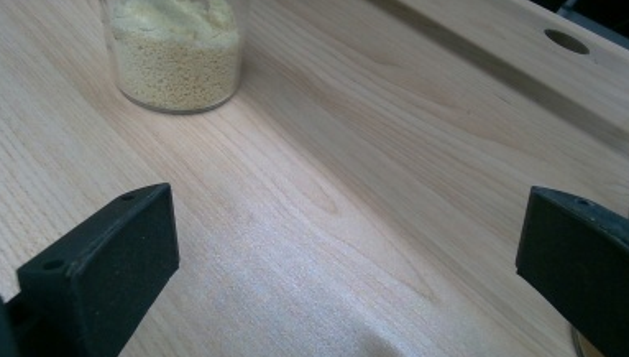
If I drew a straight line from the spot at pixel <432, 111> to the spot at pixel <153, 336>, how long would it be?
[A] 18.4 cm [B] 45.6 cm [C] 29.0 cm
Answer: [A] 18.4 cm
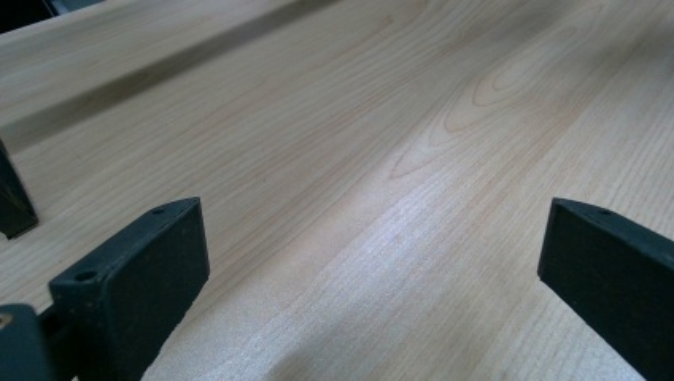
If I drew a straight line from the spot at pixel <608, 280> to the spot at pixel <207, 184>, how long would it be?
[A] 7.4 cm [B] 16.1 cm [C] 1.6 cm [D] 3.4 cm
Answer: [B] 16.1 cm
